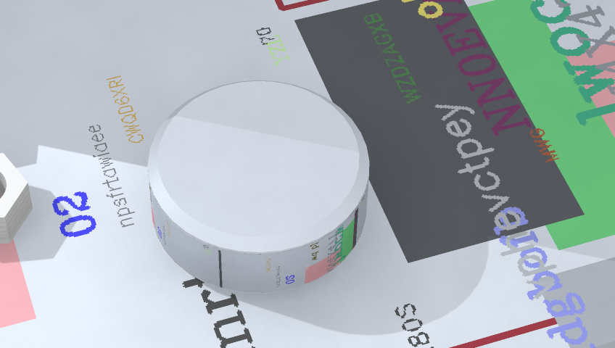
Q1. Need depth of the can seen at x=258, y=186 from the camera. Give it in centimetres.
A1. 62.2 cm

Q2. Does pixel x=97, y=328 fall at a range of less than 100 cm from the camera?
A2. Yes

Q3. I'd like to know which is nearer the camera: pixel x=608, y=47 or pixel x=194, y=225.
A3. Pixel x=194, y=225

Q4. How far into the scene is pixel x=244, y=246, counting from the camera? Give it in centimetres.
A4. 60.8 cm

